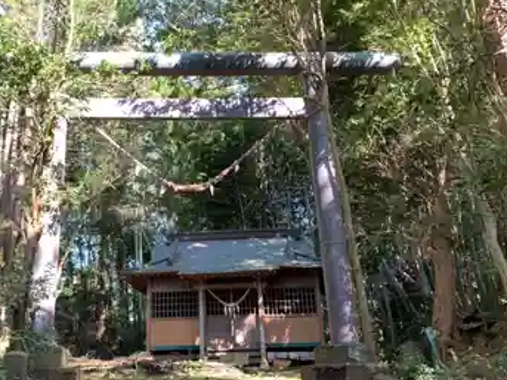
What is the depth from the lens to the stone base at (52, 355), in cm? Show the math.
Edge pixels: (32, 356), (69, 356)
Actual size across the line of sight ≈ 37.5 cm
Size in pixels = 69 − 32 = 37 px
Focal length ≈ 570 px
Distance = focal length × actual size / size in pixels = 570 × 37.5 / 37 = 577.7 cm
